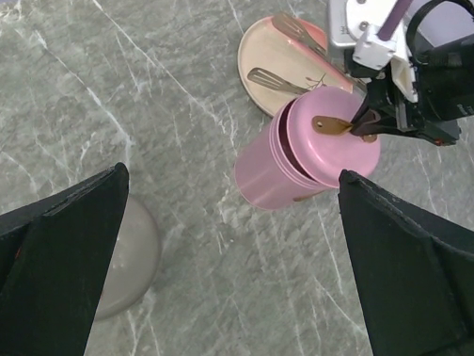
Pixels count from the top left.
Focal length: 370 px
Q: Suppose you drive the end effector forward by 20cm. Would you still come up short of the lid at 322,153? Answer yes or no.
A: No
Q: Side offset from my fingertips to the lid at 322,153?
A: Should be 8cm right.
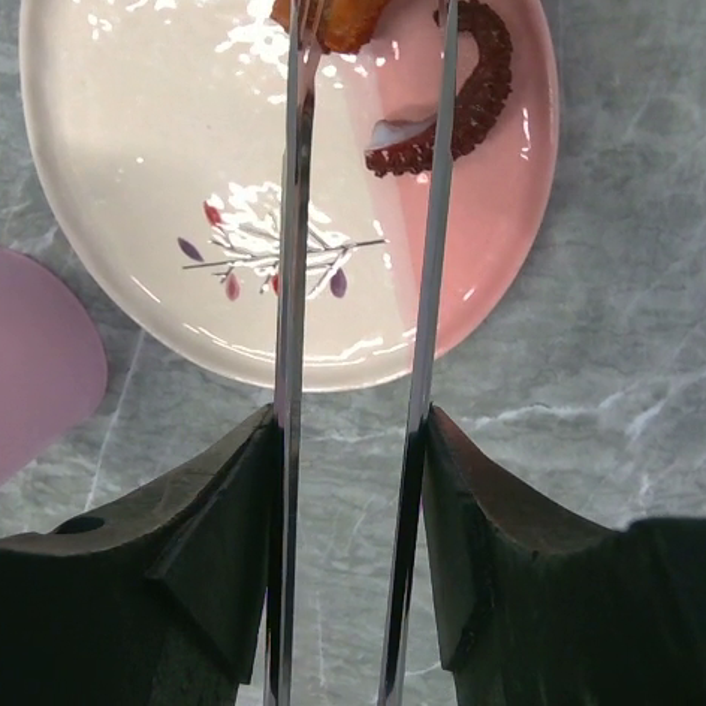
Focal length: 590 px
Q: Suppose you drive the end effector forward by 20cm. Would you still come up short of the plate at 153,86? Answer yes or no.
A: No
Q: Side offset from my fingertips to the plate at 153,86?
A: Should be 8cm left.
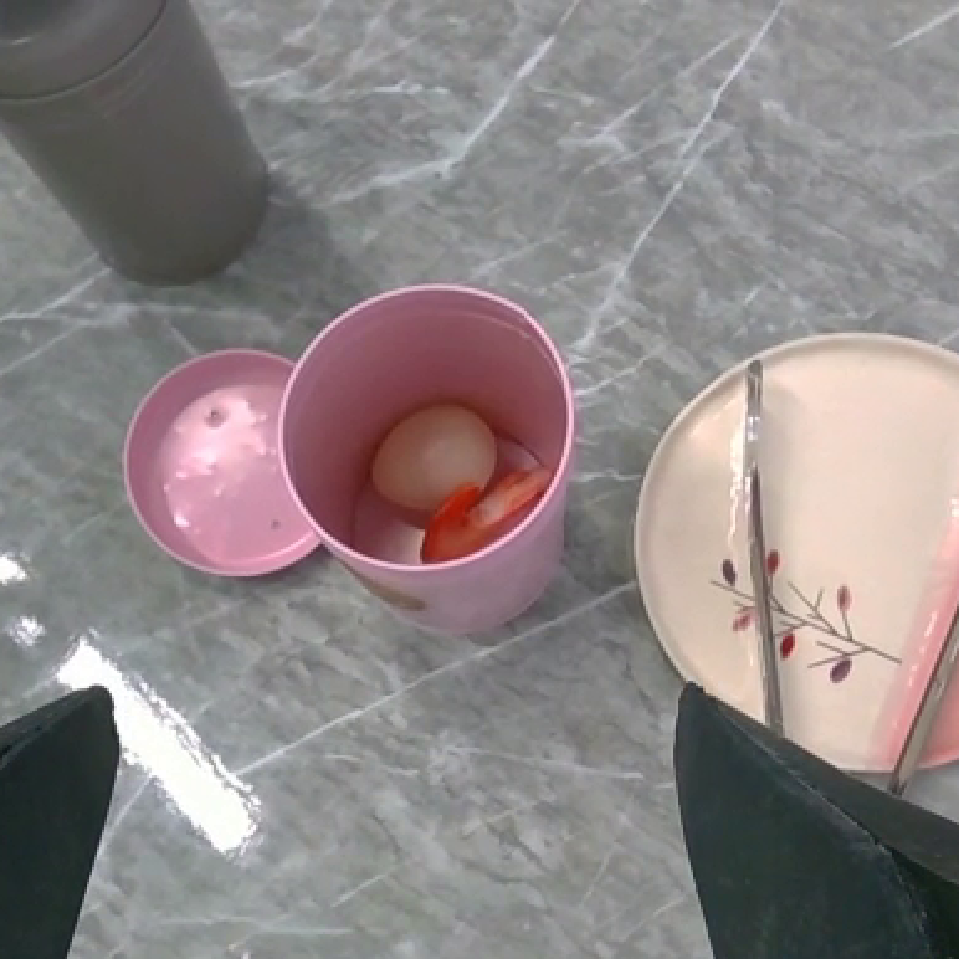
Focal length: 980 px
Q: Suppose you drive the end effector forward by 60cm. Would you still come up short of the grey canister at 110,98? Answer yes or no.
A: No
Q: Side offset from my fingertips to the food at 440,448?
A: Should be 1cm right.
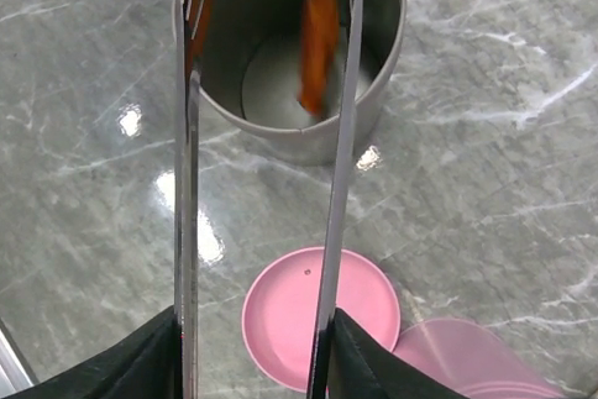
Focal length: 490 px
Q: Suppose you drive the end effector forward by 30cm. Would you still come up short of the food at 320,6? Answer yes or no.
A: No
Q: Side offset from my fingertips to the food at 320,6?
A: Should be 3cm right.
